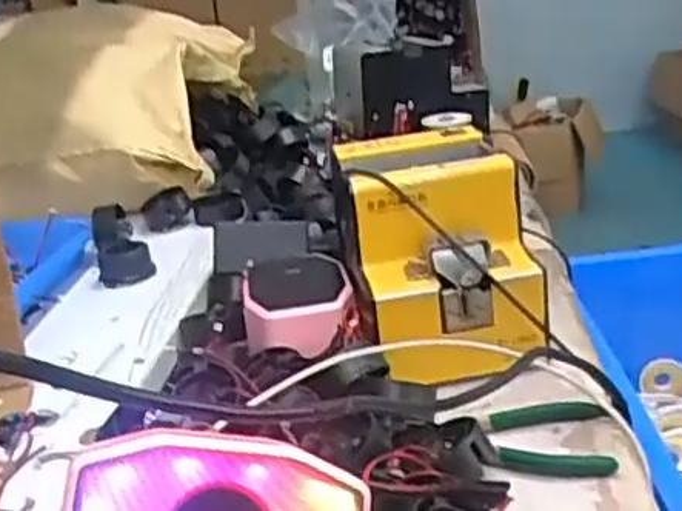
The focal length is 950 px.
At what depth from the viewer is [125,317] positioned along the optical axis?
2.627ft

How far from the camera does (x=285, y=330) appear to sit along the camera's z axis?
27.59 inches

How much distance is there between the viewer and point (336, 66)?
133.0cm

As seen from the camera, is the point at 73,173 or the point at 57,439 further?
the point at 73,173

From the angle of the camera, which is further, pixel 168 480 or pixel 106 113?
pixel 106 113

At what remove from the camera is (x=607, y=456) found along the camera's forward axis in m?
0.567

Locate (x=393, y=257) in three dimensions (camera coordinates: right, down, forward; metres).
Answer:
(0.039, 0.002, 0.704)

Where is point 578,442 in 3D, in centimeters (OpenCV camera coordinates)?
(14.8, 11.7, 59.7)

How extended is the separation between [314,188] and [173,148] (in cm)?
16.1

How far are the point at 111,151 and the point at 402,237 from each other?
441mm

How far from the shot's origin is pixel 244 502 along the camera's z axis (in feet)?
1.482

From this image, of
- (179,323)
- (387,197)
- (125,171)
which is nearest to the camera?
(387,197)

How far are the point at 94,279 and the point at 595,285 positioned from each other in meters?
0.479

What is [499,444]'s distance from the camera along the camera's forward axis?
613mm

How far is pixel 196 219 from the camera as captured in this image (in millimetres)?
1008

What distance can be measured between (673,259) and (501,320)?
1.057 ft

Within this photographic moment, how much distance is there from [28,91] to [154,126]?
0.140m

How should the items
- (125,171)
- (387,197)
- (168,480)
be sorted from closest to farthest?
(168,480) → (387,197) → (125,171)

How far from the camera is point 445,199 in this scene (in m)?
0.699

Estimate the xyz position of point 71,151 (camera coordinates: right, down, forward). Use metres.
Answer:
(-0.290, -0.112, 1.019)

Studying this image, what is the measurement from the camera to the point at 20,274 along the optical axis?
2.884ft

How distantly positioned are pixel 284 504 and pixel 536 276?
0.289 m

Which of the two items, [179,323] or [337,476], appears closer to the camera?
[337,476]
